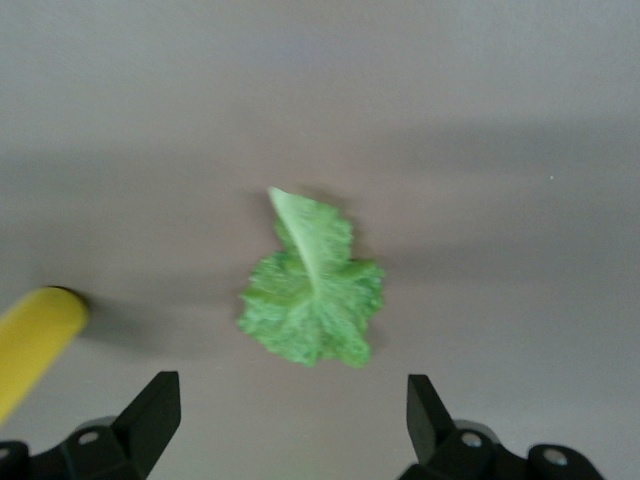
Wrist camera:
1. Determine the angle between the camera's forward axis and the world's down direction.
24°
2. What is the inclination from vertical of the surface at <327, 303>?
74°
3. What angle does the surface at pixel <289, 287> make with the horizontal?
42°
